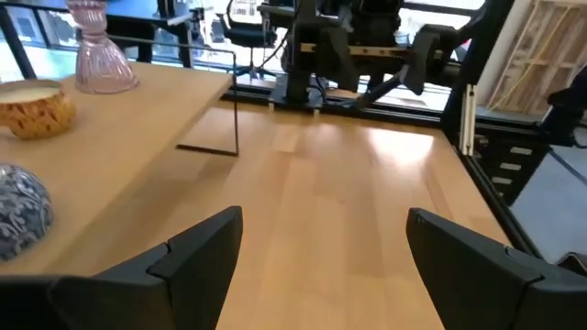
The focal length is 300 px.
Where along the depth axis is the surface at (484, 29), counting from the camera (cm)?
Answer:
57.7 centimeters
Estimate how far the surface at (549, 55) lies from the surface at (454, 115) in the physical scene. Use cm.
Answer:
332.9 centimeters
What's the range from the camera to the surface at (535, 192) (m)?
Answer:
2.110 meters
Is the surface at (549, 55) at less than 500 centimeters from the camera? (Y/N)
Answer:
Y
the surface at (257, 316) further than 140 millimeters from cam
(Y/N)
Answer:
Y
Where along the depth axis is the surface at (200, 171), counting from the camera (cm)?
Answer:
49.5 centimeters
